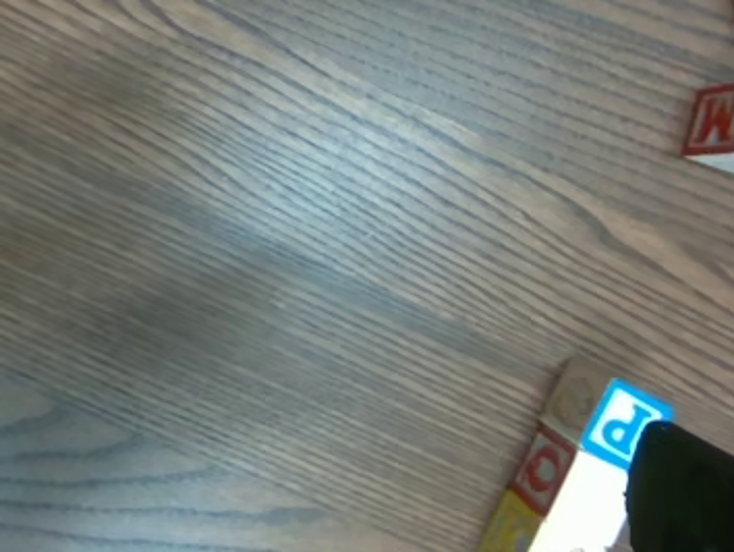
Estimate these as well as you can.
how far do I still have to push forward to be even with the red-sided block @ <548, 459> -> 12.7 cm
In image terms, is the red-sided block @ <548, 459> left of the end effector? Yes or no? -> no
